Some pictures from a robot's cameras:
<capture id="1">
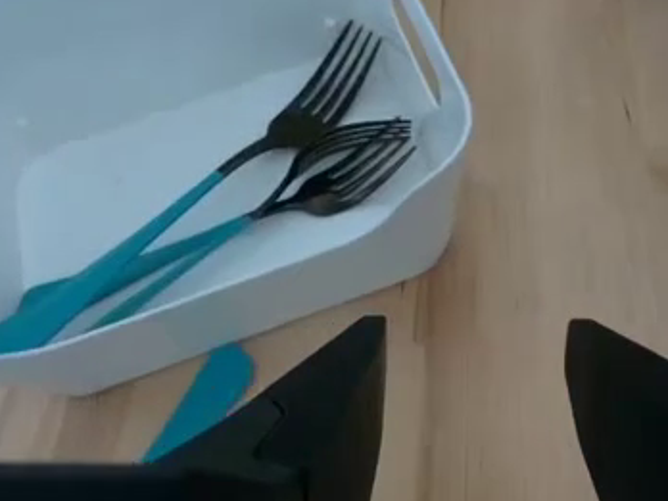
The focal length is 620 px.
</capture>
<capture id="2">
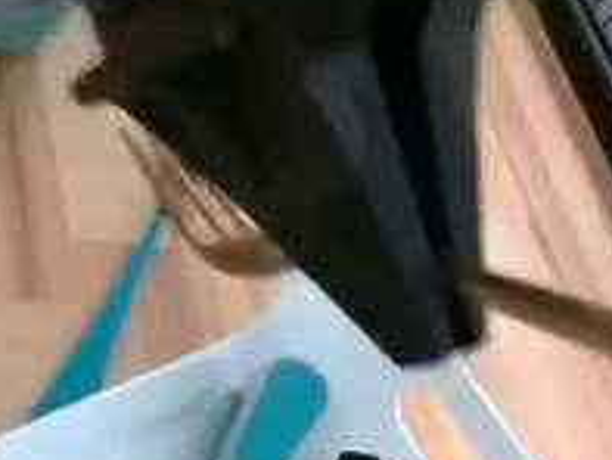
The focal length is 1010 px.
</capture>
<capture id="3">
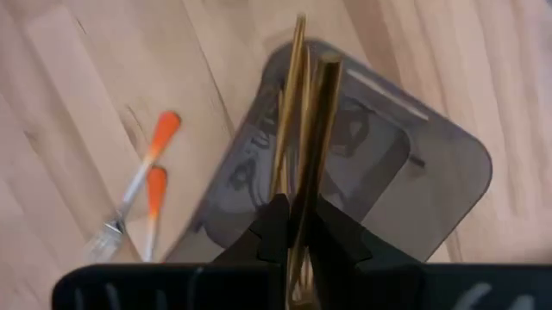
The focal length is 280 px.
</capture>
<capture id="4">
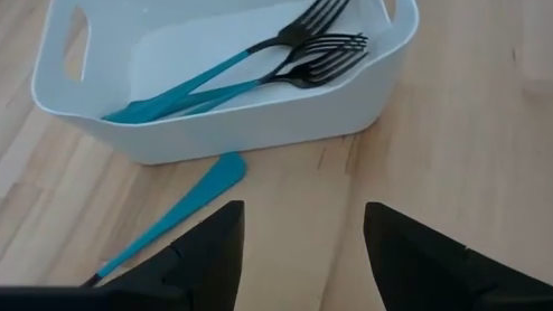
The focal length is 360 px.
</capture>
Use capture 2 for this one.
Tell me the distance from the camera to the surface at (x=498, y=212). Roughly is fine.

approximately 48 centimetres

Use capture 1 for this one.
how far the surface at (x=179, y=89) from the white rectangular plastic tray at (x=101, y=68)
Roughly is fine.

approximately 3 centimetres

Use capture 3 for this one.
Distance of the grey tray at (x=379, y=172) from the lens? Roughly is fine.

approximately 23 centimetres

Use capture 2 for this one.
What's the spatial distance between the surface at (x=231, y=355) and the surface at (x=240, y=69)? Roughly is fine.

approximately 14 centimetres

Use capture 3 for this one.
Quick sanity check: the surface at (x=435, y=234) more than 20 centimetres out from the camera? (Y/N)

Y

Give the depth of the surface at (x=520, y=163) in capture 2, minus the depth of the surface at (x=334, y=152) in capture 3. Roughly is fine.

28 centimetres

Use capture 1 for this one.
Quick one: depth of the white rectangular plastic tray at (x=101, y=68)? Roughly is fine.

approximately 28 centimetres

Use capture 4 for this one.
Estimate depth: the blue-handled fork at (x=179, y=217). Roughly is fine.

approximately 22 centimetres

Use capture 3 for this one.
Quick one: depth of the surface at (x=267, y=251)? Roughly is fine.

approximately 6 centimetres

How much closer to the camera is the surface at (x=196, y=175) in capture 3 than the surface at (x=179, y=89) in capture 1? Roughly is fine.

5 centimetres

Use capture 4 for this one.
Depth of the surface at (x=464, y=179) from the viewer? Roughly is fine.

approximately 21 centimetres

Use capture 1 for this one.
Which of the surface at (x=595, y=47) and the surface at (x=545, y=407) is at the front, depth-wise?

the surface at (x=545, y=407)

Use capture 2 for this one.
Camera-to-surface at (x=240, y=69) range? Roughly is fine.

approximately 18 centimetres

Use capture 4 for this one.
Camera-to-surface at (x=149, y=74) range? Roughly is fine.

approximately 28 centimetres

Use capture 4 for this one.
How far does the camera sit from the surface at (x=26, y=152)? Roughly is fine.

approximately 27 centimetres

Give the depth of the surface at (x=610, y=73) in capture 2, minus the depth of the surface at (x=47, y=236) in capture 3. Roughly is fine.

29 centimetres

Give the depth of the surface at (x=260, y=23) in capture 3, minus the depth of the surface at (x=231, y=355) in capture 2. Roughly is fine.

-9 centimetres

